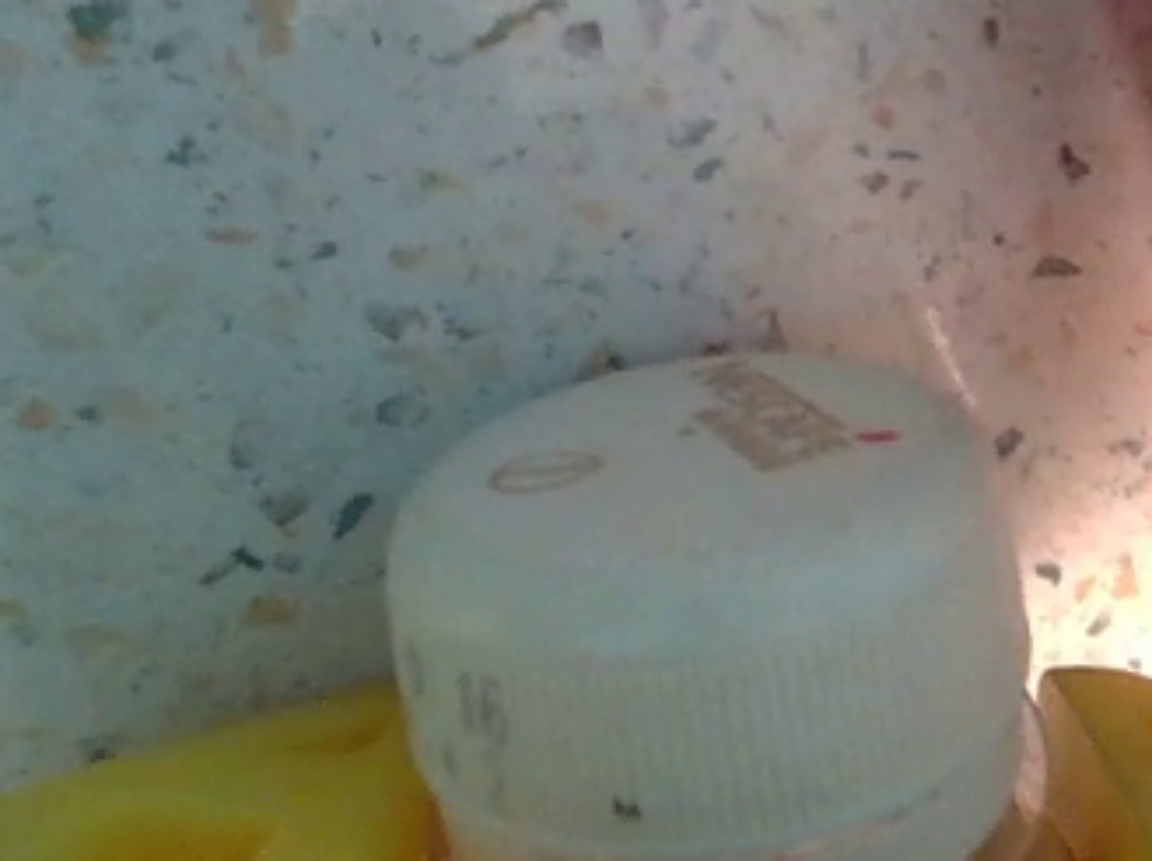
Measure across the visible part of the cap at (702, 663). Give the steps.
Actual size: about 3.0 cm
Opposite edges: (406, 718), (1019, 606)
Size in the image = sqrt((1019 - 406)^2 + (718 - 606)^2) = 623 px
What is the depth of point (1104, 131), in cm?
9.3
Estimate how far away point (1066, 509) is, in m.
0.103
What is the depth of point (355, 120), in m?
0.073
